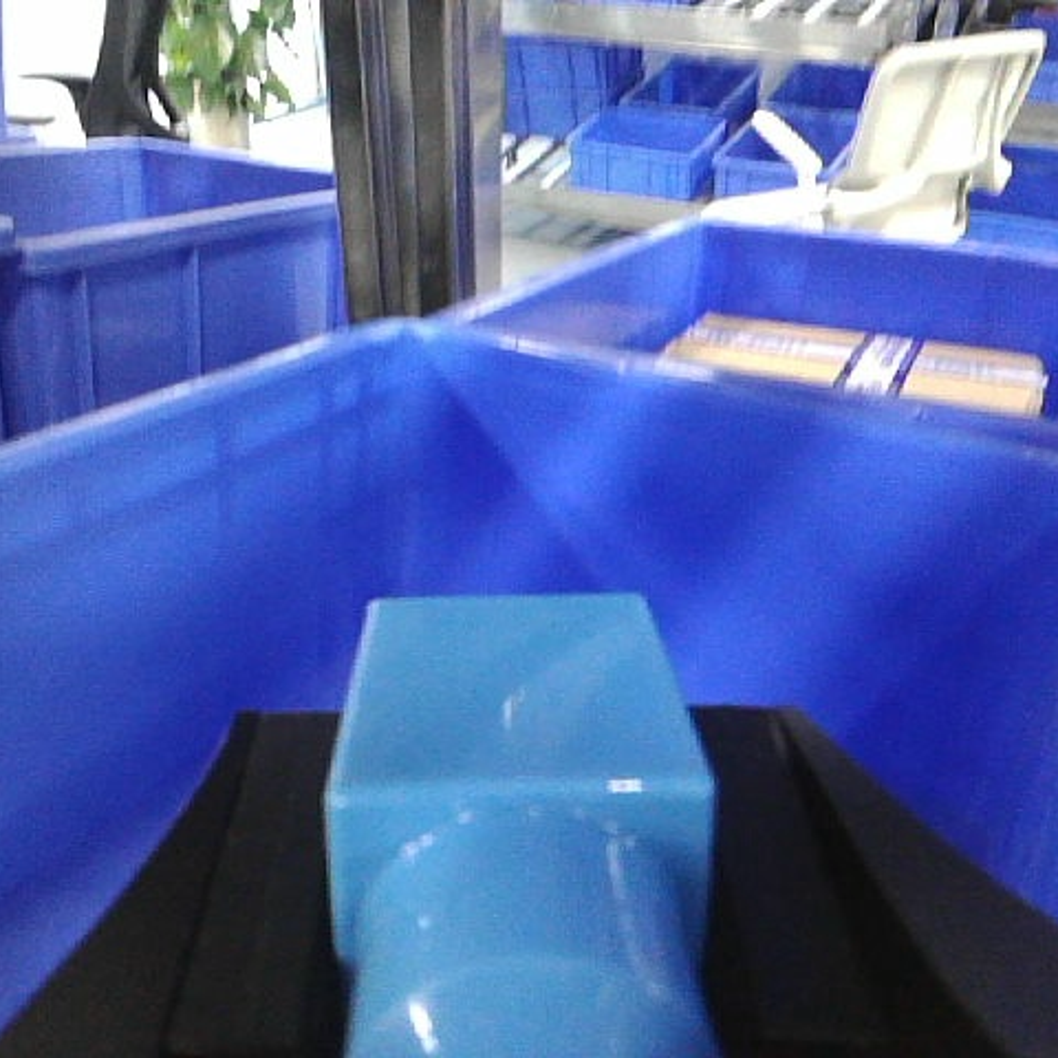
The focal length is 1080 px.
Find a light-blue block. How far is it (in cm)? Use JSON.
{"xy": [516, 728], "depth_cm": 9.4}
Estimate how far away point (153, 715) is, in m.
0.40
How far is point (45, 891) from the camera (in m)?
0.36
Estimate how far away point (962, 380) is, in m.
0.72
